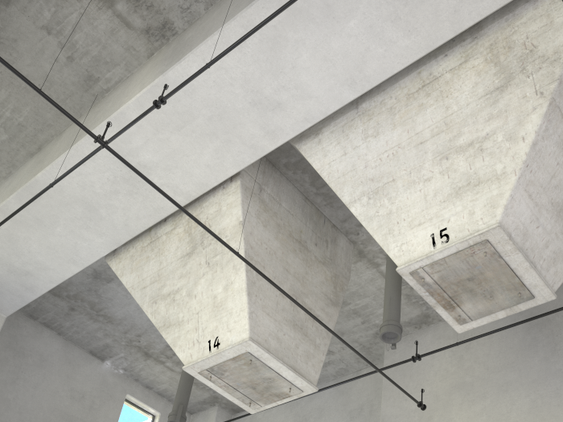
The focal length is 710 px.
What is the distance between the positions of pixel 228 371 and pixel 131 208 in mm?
2628

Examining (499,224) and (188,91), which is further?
(188,91)

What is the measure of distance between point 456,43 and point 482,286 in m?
2.47

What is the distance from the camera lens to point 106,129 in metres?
7.09

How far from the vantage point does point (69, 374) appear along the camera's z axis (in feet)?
42.2

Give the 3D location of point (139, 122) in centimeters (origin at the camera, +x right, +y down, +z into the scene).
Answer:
(-160, -97, 848)

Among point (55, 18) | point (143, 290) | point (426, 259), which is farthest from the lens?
point (143, 290)

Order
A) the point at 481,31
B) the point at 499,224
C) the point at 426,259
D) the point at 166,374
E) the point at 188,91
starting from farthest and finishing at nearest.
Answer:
the point at 166,374 → the point at 188,91 → the point at 481,31 → the point at 426,259 → the point at 499,224

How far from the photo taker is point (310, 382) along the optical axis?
26.8ft

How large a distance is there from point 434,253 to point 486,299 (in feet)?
2.72

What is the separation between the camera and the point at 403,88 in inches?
303

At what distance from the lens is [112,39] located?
8.70 m

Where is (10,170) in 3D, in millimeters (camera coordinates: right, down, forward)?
(-3756, -527, 10350)

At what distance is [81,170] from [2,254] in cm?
234

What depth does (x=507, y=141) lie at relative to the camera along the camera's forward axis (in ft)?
21.5

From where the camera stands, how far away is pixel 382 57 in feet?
24.5

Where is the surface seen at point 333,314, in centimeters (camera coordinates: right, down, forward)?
(68, 135, 920)

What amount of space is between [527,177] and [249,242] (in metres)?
3.39

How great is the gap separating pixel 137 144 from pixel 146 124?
34 cm

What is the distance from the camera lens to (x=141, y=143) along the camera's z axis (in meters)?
8.68

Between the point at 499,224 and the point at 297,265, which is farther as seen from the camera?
the point at 297,265

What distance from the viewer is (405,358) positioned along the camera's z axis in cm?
1137

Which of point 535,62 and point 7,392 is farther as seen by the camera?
point 7,392
